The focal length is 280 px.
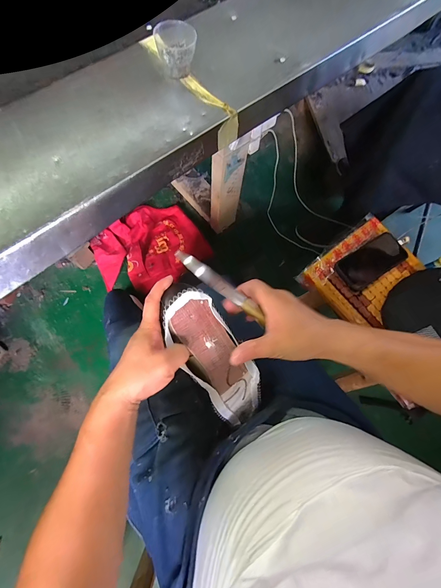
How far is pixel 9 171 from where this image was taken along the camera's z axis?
0.39 m

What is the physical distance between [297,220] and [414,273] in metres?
0.54

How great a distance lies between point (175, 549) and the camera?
1.225 feet

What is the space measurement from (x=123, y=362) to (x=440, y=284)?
0.64 m

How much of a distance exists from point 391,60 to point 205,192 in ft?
3.53

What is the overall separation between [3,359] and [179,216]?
0.79m

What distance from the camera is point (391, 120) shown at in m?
0.66

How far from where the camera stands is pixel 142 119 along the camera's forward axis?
0.43 meters

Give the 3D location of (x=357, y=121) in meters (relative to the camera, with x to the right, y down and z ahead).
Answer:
(0.369, -0.463, 0.741)

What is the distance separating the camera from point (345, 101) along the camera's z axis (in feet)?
4.03

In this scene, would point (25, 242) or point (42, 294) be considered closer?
point (25, 242)

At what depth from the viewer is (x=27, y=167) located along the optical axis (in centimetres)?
39.7

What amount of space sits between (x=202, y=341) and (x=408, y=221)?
3.561 feet

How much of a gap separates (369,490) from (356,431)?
129 mm

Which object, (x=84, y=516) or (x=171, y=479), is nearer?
(x=84, y=516)

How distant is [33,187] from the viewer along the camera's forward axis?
39.2cm

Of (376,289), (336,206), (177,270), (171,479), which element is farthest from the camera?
(177,270)

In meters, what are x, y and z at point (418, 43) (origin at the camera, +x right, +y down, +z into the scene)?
(1.042, -1.320, 1.453)

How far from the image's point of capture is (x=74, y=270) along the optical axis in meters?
1.03

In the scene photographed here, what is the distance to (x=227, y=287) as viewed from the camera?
1.043 ft

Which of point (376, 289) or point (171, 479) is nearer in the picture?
point (171, 479)

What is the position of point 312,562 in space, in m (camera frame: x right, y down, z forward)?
(0.074, 0.217, 0.223)

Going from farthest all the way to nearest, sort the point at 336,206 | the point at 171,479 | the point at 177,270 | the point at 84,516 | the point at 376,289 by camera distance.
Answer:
the point at 177,270
the point at 336,206
the point at 376,289
the point at 171,479
the point at 84,516
